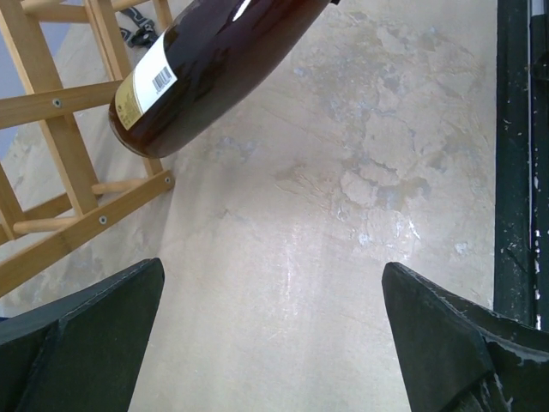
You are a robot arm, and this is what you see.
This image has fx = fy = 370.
Range to the spot at pixel (190, 220) (centimeters)? -> 41.2
Please determine how far apart the spot at pixel (333, 135) and the spot at pixel (540, 337) are. In centimeters, please. -> 32.4
I want to know how far the spot at pixel (129, 283) is from the spot at pixel (135, 123). In centimeters, please. -> 22.3
From the camera's point of view, is the spot at pixel (129, 283) more than 30 centimetres away? Yes or no? -> no
Check whether the distance from the camera to the spot at pixel (135, 123) exceeds 20 centimetres. Yes or no? -> yes
Which one is closer up, the spot at pixel (426, 129) or the spot at pixel (462, 274)? -> spot at pixel (462, 274)
Identify whichever of the spot at pixel (333, 135) and the spot at pixel (540, 337) lies farther from the camera. -> spot at pixel (333, 135)
Compute the norm of the vector from the spot at pixel (426, 129) to the spot at pixel (190, 220). In centimeters, please. -> 26.1
